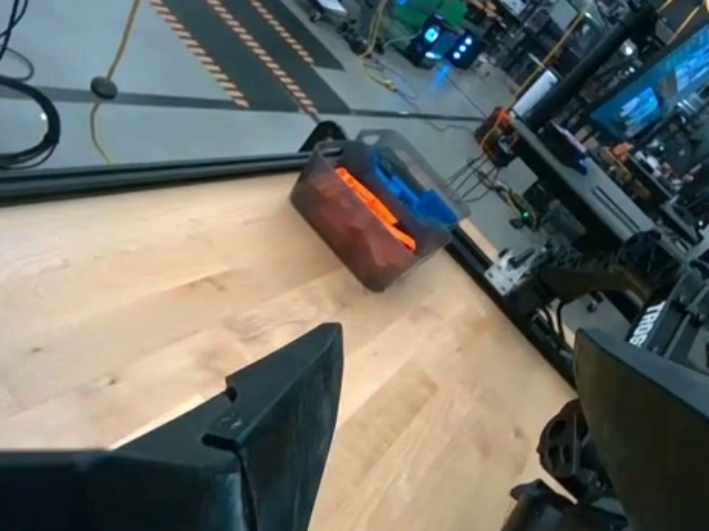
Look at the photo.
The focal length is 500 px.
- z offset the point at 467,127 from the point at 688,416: 468 cm
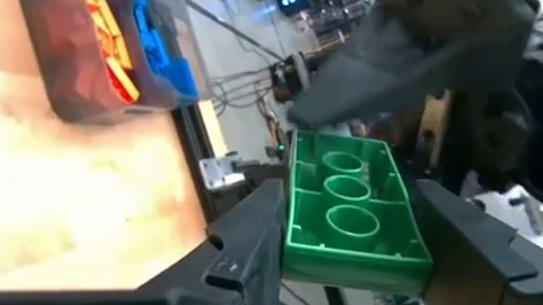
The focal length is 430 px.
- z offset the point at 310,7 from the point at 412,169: 505 cm
